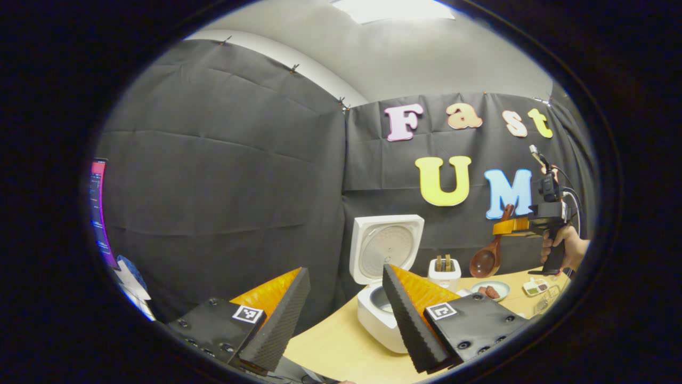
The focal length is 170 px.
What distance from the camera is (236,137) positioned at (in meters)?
0.61

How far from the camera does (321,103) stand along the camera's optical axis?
114.1 centimetres

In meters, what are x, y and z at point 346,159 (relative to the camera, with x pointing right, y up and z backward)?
(0.036, 0.302, -1.310)

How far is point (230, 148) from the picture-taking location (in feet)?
1.93

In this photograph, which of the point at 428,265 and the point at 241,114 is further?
the point at 428,265

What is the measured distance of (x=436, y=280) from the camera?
502 mm

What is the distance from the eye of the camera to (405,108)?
108.1cm

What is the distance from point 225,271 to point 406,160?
1.21m

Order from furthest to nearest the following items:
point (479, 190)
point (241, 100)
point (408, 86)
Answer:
point (408, 86), point (479, 190), point (241, 100)

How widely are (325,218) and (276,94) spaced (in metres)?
0.94

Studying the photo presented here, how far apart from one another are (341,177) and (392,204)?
45.8 cm

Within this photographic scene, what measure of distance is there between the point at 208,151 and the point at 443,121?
1.32 meters

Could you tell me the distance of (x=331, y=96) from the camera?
1259 mm

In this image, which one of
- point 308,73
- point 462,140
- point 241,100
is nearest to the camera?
point 241,100

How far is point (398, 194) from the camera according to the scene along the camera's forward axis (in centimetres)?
101.9

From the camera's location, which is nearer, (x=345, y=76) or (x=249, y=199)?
(x=249, y=199)

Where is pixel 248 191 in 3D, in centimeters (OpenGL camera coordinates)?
(-40.9, 1.2, -66.6)

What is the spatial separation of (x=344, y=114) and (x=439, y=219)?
128.1 centimetres

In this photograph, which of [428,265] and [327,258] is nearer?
[428,265]

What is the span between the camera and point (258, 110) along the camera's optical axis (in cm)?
69.3

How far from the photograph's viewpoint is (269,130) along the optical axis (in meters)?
0.76

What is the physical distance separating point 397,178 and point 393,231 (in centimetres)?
62.4

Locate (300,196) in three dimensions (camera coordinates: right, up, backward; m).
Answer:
(-0.231, -0.015, -0.931)
